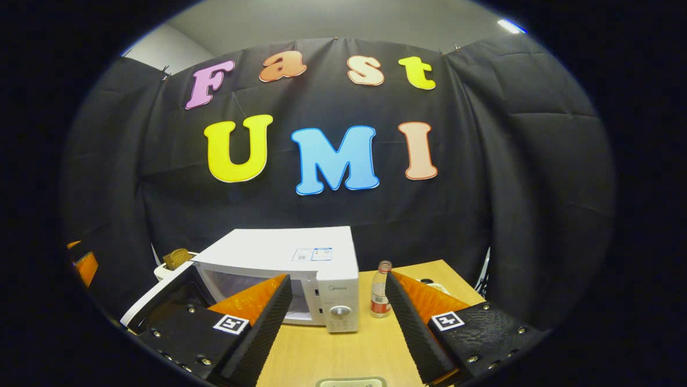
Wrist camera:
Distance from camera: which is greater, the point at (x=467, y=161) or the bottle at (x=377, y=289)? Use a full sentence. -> Checking the point at (x=467, y=161) against the bottle at (x=377, y=289), the farther from the camera turns out to be the point at (x=467, y=161).
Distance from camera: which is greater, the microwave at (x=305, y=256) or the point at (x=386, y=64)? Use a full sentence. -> Checking the microwave at (x=305, y=256) against the point at (x=386, y=64), the farther from the camera turns out to be the point at (x=386, y=64).
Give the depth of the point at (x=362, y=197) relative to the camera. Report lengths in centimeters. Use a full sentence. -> From where the picture was taken, the point at (x=362, y=197) is about 77.0 centimeters away.
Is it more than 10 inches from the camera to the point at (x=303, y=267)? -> Yes.
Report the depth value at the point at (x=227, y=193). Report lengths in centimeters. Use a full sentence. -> The camera is separated from the point at (x=227, y=193) by 70.7 centimeters.
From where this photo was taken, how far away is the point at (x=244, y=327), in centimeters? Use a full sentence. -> The point at (x=244, y=327) sits 5.4 centimeters from the camera.
